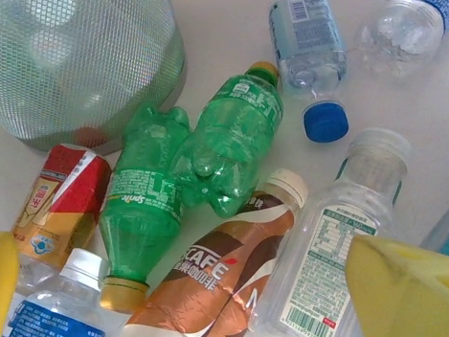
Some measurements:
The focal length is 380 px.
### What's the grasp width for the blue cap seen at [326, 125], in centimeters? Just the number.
3.2

